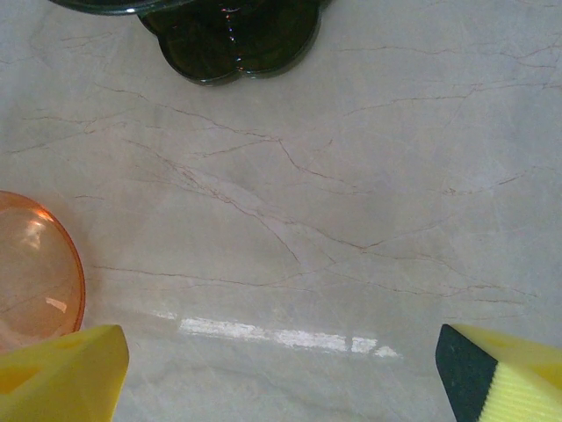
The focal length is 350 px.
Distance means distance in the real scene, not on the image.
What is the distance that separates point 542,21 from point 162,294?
20.7 centimetres

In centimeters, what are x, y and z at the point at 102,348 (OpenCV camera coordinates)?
(-4.2, 3.3, 8.2)

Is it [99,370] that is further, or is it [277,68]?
[277,68]

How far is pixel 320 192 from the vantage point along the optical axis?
158 millimetres

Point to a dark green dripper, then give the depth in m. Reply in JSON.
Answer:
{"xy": [234, 34], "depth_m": 0.151}

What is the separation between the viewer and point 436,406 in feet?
0.494

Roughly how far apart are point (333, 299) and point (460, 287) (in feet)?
0.179

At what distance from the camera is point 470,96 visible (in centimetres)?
14.2

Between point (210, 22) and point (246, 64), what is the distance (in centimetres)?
2.5

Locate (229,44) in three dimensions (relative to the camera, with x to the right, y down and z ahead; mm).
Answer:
(-21, -74, 152)

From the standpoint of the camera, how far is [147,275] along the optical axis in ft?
0.589

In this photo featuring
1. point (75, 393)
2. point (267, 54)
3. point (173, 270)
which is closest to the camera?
point (75, 393)

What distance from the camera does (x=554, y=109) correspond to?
5.33 inches

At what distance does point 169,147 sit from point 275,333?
10.6 centimetres

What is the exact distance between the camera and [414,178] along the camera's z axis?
148 mm

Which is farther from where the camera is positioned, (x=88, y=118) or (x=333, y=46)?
(x=88, y=118)

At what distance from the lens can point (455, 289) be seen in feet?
0.481

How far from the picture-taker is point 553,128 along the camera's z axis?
0.445 feet
